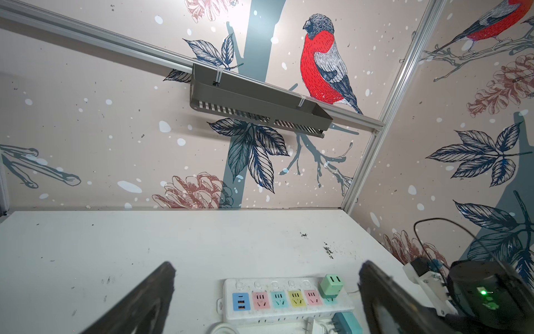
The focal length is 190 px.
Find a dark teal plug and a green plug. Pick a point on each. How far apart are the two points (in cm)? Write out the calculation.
Dark teal plug: pixel (345, 323), depth ≈ 40.2 cm
Green plug: pixel (331, 285), depth ≈ 41.9 cm
Gap in the image plane ≈ 6.9 cm
Depth gap = 41.9 − 40.2 = 1.7 cm
Straight-line distance = √(gap in the image plane² + depth gap²) = √(6.9² + 1.7²) = 7.1 cm
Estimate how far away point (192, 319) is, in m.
0.355
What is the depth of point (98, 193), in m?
0.544
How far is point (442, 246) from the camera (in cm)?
62.4
